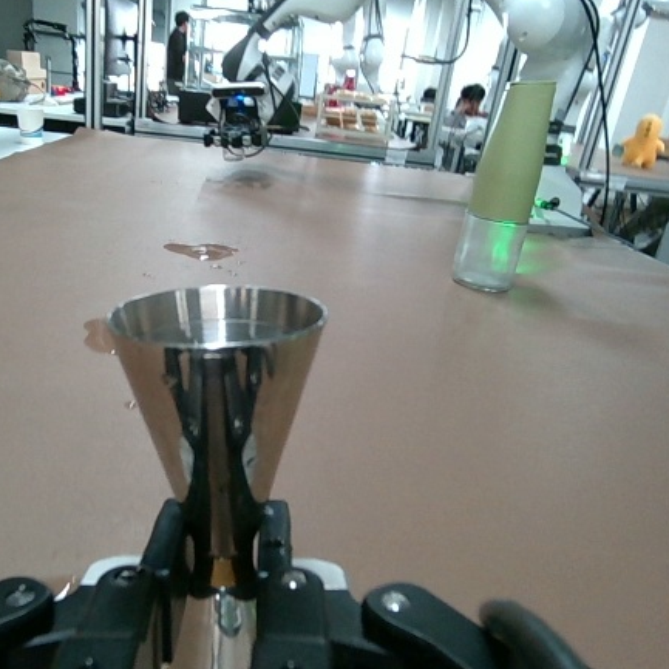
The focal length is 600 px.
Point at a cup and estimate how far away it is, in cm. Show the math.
Location: (509, 169)
Endpoints: (476, 176), (535, 191)
Apparent span = sqrt((535 - 476)**2 + (191 - 176)**2) = 61 px
Actual span ~ 6.6 cm
Distance = focal length * actual span / apparent span = 600 * 6.6 / 61 = 64.9 cm
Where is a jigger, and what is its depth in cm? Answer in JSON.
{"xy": [217, 357], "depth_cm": 10.8}
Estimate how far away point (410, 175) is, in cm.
161.6
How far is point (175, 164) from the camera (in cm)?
135.3
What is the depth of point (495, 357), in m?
0.532
